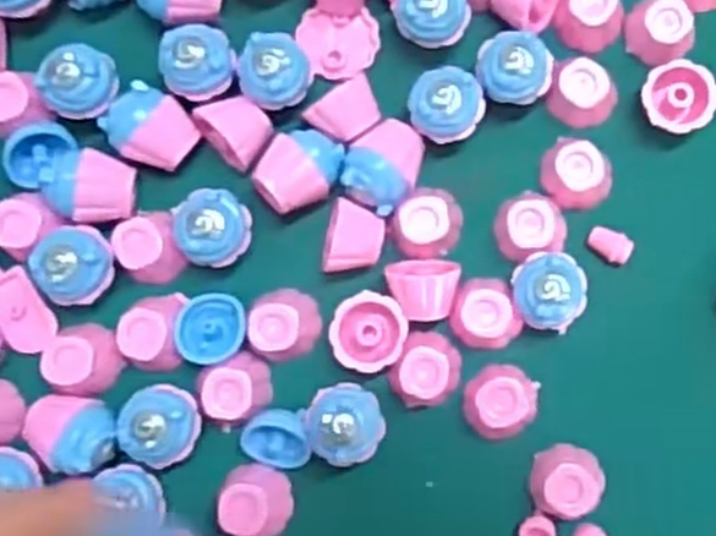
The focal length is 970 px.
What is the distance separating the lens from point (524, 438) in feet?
0.899

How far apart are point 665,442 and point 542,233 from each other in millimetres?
70

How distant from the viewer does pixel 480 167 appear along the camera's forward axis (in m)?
0.280

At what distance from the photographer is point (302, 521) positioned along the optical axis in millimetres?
278

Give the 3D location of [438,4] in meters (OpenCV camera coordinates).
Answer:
(0.022, -0.072, 0.264)

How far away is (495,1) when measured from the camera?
0.273 meters

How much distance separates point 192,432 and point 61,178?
0.077m

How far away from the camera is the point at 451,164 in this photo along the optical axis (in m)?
0.281

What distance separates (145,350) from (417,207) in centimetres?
8.3

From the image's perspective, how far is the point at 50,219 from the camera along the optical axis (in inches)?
11.13

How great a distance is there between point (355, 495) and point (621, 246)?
4.00 inches

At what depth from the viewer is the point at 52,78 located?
27.3 cm

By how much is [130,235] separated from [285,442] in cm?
7.0

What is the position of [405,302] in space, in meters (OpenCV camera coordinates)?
(0.013, 0.009, 0.266)

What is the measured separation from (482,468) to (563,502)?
2.6 centimetres

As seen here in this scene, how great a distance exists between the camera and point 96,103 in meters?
0.277

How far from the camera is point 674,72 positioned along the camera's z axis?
0.263 m

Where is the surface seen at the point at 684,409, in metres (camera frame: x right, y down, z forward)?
(0.093, 0.041, 0.269)
